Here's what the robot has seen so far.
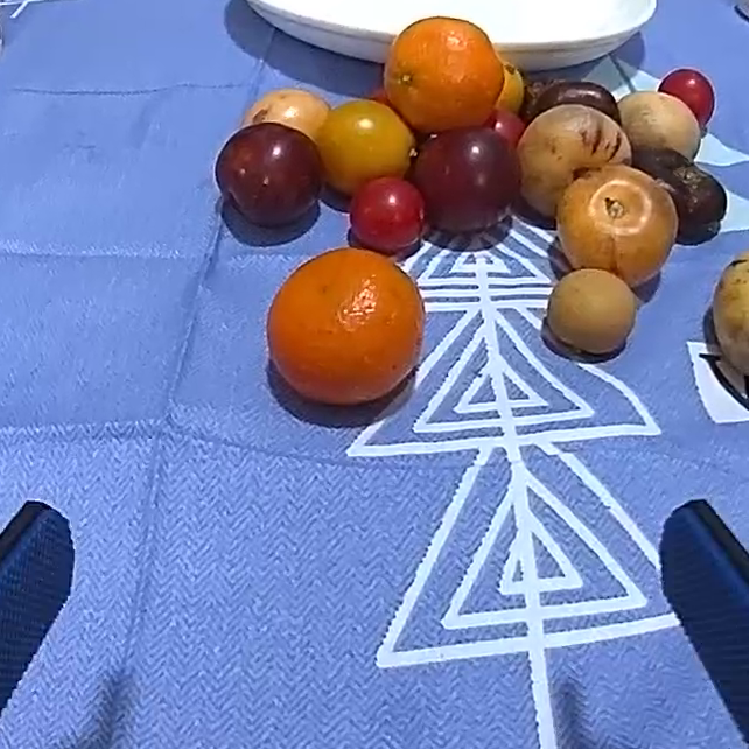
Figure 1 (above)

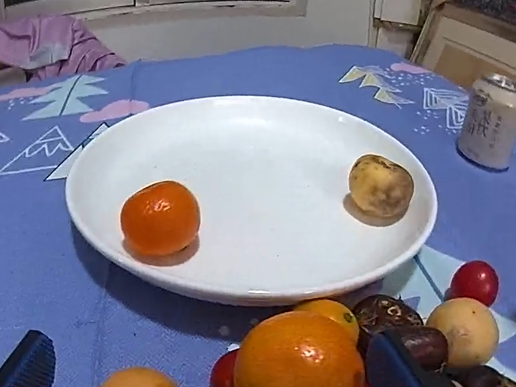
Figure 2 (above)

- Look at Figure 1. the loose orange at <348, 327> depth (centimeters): 19.5
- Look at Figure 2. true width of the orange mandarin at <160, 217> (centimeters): 4.5
